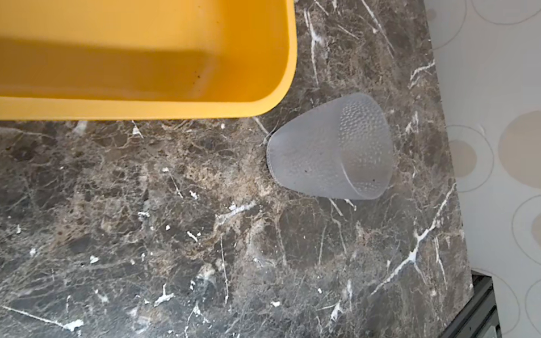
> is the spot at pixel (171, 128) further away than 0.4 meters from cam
No
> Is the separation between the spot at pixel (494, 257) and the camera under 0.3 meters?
No
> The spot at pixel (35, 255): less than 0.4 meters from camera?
Yes
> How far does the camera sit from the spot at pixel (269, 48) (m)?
It's 0.25 meters away.
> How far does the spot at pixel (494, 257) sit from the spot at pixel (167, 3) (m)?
I get 0.62 meters.
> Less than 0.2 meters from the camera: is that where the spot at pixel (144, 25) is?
No
